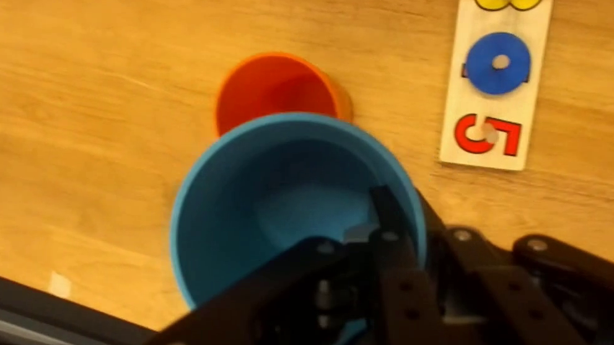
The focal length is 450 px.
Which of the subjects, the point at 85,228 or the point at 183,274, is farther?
the point at 85,228

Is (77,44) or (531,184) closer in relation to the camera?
(531,184)

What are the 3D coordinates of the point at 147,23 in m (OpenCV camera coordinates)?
(-0.128, -0.120, 0.369)

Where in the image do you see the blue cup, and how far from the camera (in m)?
[300, 204], 0.203 m

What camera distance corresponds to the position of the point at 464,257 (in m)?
0.12

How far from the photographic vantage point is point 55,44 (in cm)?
40.1

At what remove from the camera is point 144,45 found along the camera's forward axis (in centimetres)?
37.4

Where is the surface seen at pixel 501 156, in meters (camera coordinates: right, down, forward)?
(0.128, -0.011, 0.295)

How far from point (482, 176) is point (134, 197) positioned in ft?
0.95

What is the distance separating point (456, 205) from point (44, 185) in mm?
371

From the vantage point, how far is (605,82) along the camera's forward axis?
0.28 m

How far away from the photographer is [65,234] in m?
0.44

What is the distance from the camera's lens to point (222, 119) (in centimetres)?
27.7

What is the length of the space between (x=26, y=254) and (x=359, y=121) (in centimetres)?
36.1

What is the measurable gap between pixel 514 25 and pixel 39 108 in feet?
1.31

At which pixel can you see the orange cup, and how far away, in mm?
(277,90), 323 mm

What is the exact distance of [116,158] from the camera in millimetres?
404

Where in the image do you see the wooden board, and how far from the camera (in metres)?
(509,20), 0.279 metres

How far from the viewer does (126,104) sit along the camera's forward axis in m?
0.39
